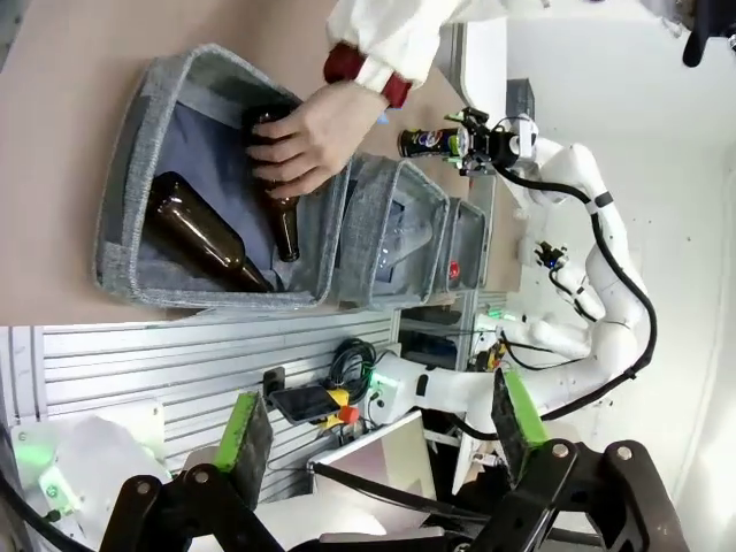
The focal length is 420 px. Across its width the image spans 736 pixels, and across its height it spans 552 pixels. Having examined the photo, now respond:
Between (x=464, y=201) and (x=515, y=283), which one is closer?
(x=464, y=201)

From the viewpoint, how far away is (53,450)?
37.8cm

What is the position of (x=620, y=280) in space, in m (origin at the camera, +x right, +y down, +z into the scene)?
(0.574, -0.005, 0.829)

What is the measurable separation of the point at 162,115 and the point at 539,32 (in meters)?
3.145

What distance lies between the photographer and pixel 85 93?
279mm

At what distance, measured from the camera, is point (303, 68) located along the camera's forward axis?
52.9 centimetres

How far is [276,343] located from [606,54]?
3105 millimetres

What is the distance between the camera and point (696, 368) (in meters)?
2.847

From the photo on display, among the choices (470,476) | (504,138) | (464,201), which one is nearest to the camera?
(504,138)

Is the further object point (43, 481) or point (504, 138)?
point (504, 138)

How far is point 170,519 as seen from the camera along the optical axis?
0.280 feet

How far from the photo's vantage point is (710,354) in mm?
2774

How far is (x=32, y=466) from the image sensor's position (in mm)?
350

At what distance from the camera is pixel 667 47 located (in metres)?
2.017

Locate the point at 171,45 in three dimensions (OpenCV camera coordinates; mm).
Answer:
(-201, -243, 346)

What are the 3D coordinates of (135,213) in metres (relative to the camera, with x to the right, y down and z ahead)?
(-0.179, -0.053, 0.283)

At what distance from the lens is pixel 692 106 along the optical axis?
239.1cm

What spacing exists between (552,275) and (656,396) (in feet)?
7.150

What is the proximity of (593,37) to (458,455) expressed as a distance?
9.716 feet

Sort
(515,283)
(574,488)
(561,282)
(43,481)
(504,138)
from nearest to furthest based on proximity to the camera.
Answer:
(574,488)
(43,481)
(504,138)
(561,282)
(515,283)

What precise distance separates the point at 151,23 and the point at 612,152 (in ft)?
12.812

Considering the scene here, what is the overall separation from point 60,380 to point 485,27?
1.675 m

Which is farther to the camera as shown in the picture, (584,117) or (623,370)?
(584,117)
